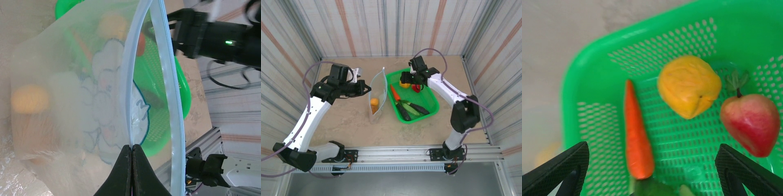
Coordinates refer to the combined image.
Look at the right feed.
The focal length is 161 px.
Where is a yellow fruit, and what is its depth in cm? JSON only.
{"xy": [689, 86], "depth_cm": 17.3}
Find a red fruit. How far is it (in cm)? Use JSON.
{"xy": [750, 123], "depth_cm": 16.3}
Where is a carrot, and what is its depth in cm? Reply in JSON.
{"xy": [636, 130], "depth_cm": 23.5}
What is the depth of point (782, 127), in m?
0.173
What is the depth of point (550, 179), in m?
0.064
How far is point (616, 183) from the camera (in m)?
0.229
